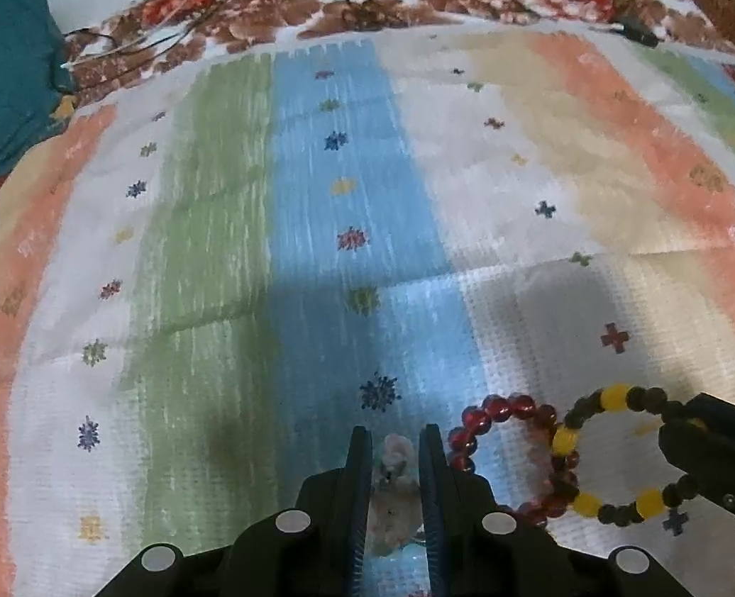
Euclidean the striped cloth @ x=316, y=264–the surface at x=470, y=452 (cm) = 15.3
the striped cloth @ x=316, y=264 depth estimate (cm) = 28.5
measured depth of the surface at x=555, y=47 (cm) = 45.9
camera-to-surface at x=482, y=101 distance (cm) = 38.2
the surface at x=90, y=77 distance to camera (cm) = 53.4
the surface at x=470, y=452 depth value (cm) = 20.6
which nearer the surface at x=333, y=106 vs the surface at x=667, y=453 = surface at x=667, y=453
